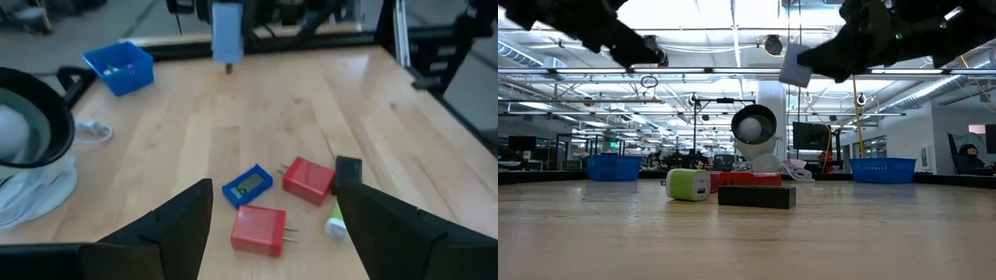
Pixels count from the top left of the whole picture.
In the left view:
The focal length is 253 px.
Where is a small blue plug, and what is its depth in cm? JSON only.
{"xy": [247, 185], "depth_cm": 33.4}
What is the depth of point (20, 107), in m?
0.290
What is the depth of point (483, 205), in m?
0.303
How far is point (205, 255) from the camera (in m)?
0.281
